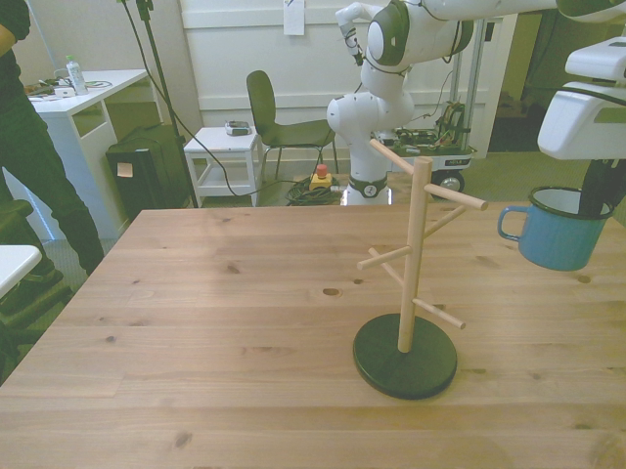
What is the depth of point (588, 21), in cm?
42.8
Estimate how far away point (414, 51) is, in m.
0.739
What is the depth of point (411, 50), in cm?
73.6
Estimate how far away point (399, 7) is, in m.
0.698
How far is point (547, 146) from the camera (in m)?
0.411
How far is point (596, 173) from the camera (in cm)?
43.8
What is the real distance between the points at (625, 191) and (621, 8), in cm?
19.6
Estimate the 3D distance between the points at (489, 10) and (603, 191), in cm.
33.6
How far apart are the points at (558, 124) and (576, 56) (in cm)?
6.9
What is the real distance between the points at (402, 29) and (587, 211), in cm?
46.0
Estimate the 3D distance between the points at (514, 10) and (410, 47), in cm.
19.4
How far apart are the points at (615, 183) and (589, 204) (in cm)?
3.5
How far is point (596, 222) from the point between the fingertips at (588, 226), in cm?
1.6
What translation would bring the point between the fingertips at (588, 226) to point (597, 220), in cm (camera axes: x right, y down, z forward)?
-0.2, -0.7, -1.7
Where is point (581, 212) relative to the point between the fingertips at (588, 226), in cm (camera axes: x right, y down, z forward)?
-1.2, -1.7, -0.4
